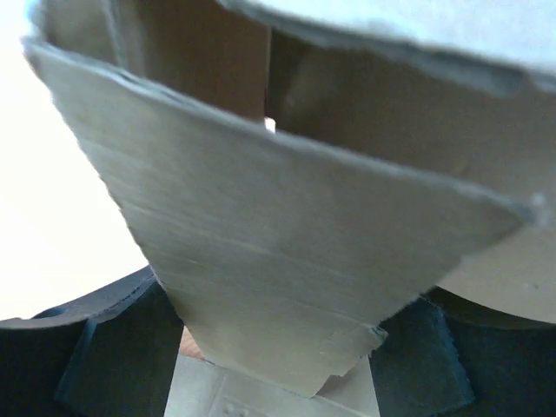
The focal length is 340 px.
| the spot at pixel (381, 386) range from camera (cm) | 11.0 |
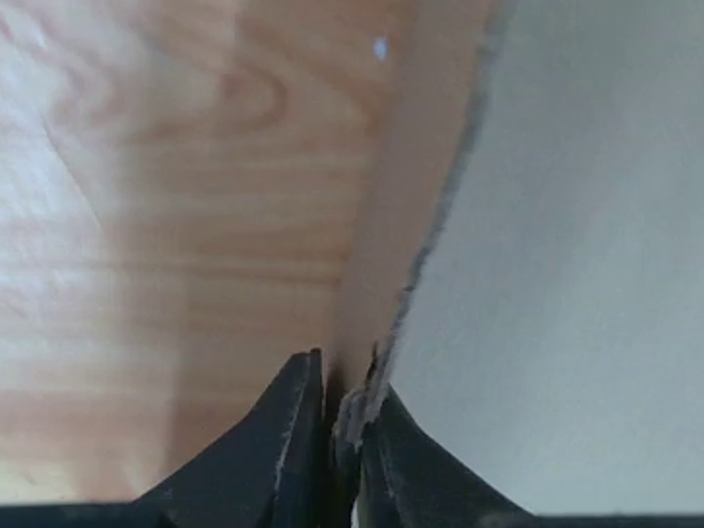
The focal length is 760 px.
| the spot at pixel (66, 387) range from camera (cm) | 15.2 |
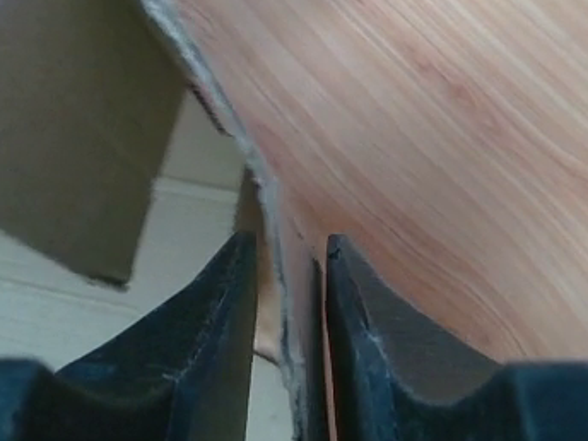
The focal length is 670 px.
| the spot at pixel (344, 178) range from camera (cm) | 27.3 |
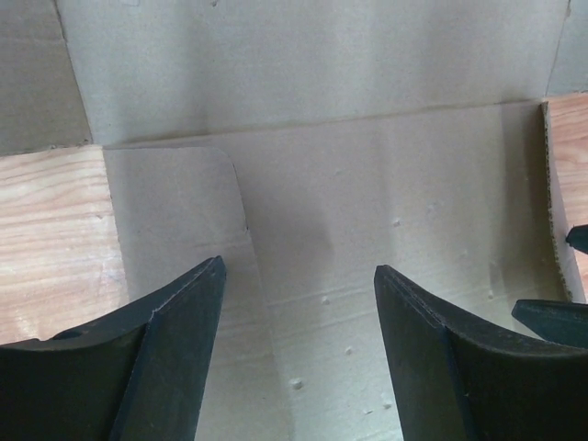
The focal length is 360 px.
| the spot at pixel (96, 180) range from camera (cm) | 15.8 |
